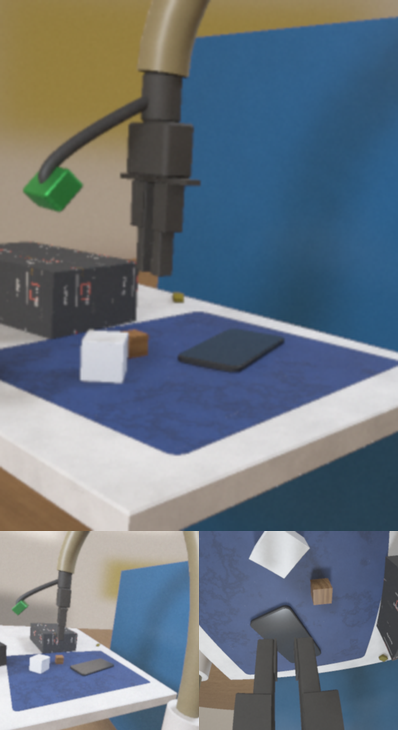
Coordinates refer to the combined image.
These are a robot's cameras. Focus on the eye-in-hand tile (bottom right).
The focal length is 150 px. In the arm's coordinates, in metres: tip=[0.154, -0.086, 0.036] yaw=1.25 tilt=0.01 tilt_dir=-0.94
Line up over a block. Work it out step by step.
Block: pixel (321, 591)
Spot straight below the gripper: (283, 580)
Gap right in the picture ~ 0.048 m
Gap up in the picture ~ -0.001 m
Picture right, in the arm's axes = (cos(yaw), sin(yaw)) = (cos(1.25), sin(1.25)) = (0.315, 0.949)
Picture up, in the arm's axes = (-sin(yaw), cos(yaw)) = (-0.949, 0.315)
Move = gap right * picture right + gap up * picture up = 0.048 * (0.315, 0.949) + (-0.001) * (-0.949, 0.315) = (0.016, 0.045) m
Goal = tip + move = (0.154, -0.086) + (0.016, 0.045) = (0.170, -0.041) m
Distance to move = sqrt(0.016**2 + 0.045**2) = 0.048 m
Lined up already (within 0.02 m)? 0.048 >= 0.02, so no
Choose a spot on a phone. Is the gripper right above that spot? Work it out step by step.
Phone: pixel (282, 630)
Spot straight below the gripper: (283, 580)
Gap right in the picture ~ -0.004 m
Gap up in the picture ~ -0.092 m
Picture right, in the arm's axes = (cos(yaw), sin(yaw)) = (cos(1.25), sin(1.25)) = (0.315, 0.949)
Picture up, in the arm's axes = (-sin(yaw), cos(yaw)) = (-0.949, 0.315)
Move = gap right * picture right + gap up * picture up = -0.004 * (0.315, 0.949) + (-0.092) * (-0.949, 0.315) = (0.086, -0.033) m
Goal = tip + move = (0.154, -0.086) + (0.086, -0.033) = (0.240, -0.119) m
Distance to move = sqrt(0.086**2 + (-0.033)**2) = 0.092 m
Lined up (within 0.02 m)? 0.092 >= 0.02, so no
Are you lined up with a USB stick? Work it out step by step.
USB stick: pixel (383, 658)
Spot straight below the gripper: (283, 580)
Gap right in the picture ~ 0.270 m
Gap up in the picture ~ -0.221 m
Picture right, in the arm's axes = (cos(yaw), sin(yaw)) = (cos(1.25), sin(1.25)) = (0.315, 0.949)
Picture up, in the arm's axes = (-sin(yaw), cos(yaw)) = (-0.949, 0.315)
Move = gap right * picture right + gap up * picture up = 0.270 * (0.315, 0.949) + (-0.221) * (-0.949, 0.315) = (0.295, 0.187) m
Goal = tip + move = (0.154, -0.086) + (0.295, 0.187) = (0.449, 0.101) m
Distance to move = sqrt(0.295**2 + 0.187**2) = 0.349 m
Lined up (within 0.02 m)? 0.349 >= 0.02, so no
